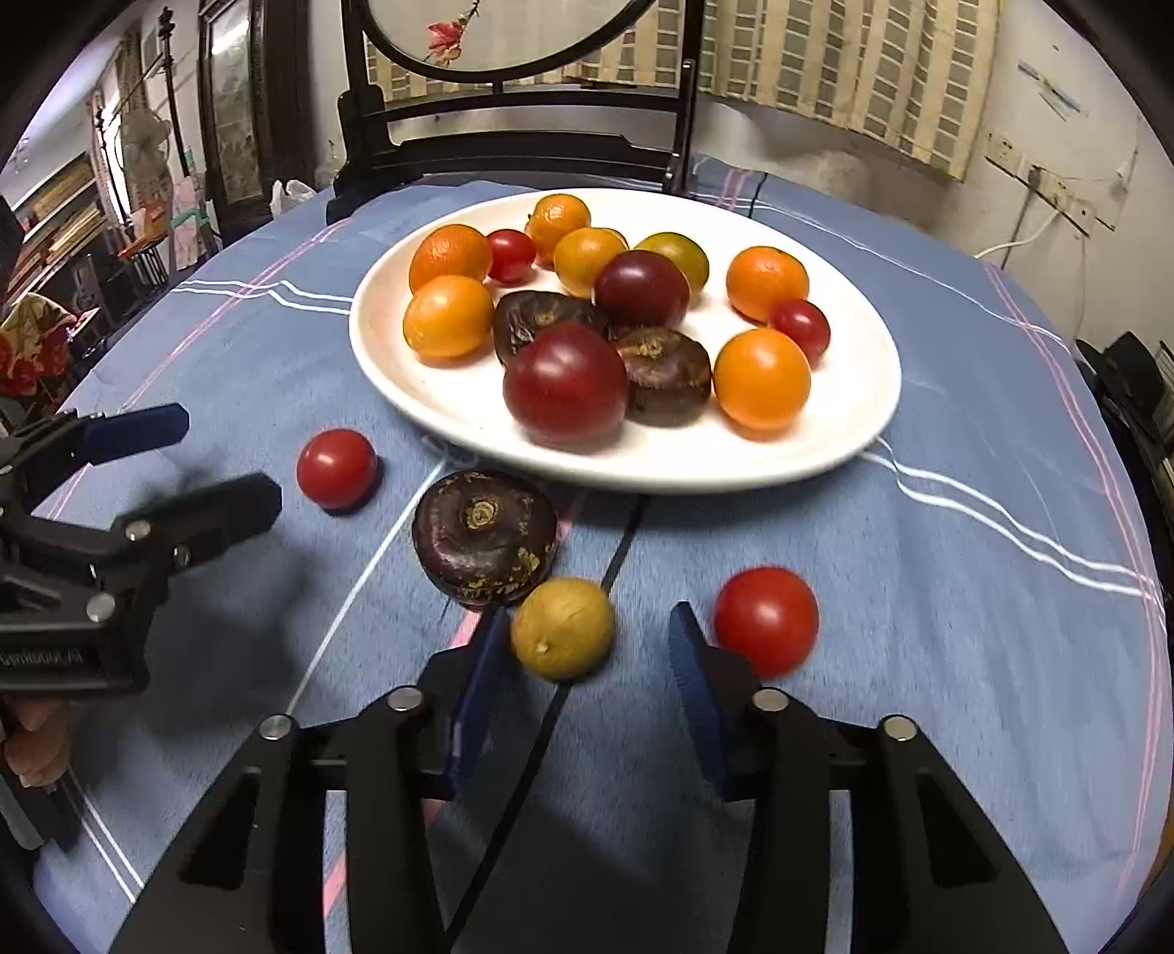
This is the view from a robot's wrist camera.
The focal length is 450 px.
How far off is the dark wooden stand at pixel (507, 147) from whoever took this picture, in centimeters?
32.2 cm
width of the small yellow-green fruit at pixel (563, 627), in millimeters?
25 mm
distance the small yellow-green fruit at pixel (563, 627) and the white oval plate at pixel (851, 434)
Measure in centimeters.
11.0 cm
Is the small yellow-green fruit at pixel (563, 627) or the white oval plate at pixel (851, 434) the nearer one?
the small yellow-green fruit
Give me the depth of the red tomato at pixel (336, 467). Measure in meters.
0.134 m
